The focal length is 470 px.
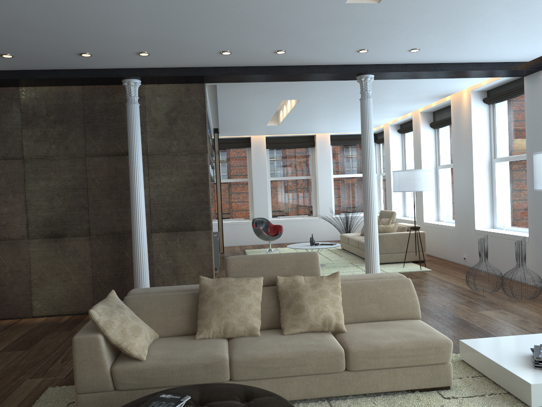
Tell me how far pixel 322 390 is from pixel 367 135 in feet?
12.0

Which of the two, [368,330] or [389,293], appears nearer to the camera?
[368,330]

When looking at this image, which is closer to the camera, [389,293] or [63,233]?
[389,293]

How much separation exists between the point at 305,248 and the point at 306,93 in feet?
9.08

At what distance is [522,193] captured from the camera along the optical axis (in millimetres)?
7177

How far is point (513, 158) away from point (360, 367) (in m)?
5.52

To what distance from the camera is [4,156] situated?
585cm

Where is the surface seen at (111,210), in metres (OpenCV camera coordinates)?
(-2.03, 0.09, 6.00)

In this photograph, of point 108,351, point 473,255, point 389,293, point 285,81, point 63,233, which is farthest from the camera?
point 473,255

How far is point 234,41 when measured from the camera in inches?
187

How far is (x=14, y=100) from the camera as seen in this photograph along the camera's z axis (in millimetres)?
5850

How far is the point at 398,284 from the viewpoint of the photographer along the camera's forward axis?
3.89 m

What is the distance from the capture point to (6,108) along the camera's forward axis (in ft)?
19.2

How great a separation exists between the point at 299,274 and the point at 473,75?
13.6ft

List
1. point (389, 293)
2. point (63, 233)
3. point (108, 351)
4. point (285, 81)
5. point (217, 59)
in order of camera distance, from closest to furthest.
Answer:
point (108, 351)
point (389, 293)
point (217, 59)
point (63, 233)
point (285, 81)

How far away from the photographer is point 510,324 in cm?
482

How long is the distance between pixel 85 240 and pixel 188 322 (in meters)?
2.95

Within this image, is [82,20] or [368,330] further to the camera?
[82,20]

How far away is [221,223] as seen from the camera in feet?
37.7

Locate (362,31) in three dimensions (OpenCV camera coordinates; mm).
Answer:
(898, -1690, 4619)

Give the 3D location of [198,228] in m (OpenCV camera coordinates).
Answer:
(-0.95, 0.32, 6.11)

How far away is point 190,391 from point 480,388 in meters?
2.05

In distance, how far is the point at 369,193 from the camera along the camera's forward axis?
237 inches
